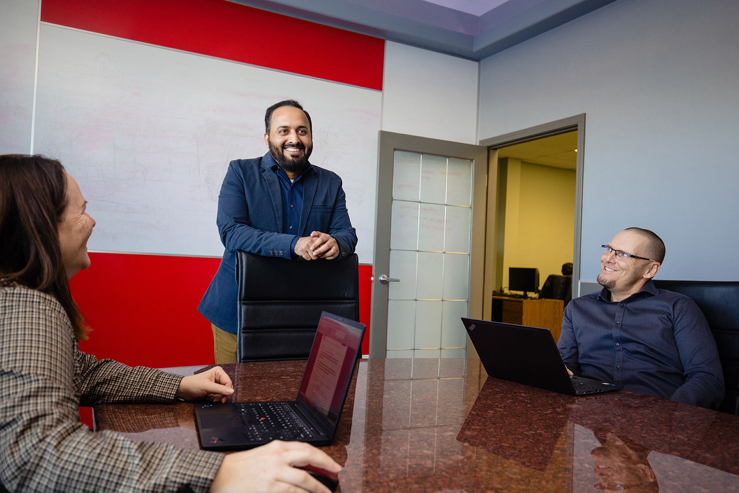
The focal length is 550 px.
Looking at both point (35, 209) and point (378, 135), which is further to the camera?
point (378, 135)

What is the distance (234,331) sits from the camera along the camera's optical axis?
216 cm

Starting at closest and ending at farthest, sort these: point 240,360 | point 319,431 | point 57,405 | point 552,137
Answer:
point 57,405, point 319,431, point 240,360, point 552,137

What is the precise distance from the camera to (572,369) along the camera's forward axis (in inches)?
79.8

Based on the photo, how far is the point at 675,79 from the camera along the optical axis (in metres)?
3.27

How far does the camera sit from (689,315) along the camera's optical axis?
1.90 m

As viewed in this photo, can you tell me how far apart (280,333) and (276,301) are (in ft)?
0.35

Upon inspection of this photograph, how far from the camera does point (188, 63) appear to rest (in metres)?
3.73

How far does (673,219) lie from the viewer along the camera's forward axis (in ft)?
10.5

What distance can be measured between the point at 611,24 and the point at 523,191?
16.0 feet

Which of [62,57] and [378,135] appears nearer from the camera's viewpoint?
[62,57]

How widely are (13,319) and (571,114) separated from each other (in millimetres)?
3889

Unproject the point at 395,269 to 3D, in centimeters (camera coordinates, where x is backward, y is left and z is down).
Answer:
(-441, -21, 18)

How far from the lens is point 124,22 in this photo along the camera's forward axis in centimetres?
353

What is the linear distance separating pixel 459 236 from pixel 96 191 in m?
2.76

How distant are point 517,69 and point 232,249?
10.5ft

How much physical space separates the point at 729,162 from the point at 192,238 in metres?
3.23

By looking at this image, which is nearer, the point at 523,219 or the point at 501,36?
the point at 501,36

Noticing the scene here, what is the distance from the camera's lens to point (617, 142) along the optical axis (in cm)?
360

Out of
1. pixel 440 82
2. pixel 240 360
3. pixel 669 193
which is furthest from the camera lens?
pixel 440 82

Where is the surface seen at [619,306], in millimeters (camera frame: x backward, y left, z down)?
(-2117, -958, 230)

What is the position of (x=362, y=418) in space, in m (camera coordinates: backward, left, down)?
(-1.10, 0.01, 0.34)

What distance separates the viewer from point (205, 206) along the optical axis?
376 cm
